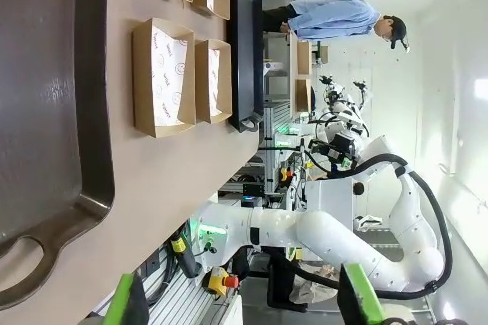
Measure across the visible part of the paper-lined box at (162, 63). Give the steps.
Actual size ≈ 15.6 cm
Edges: (162, 20), (164, 136)
Size in the image = √((164 - 162)² + (136 - 20)²) = 116 px
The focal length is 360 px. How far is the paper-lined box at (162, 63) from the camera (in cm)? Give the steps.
Distance = focal length · actual size / size in the image = 360 · 15.6 / 116 = 48.4 cm
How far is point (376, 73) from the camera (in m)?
4.655
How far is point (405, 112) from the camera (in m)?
4.646
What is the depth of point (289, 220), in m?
1.026
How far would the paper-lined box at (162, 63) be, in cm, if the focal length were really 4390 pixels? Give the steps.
Distance = focal length · actual size / size in the image = 4390 · 15.6 / 116 = 590.4 cm
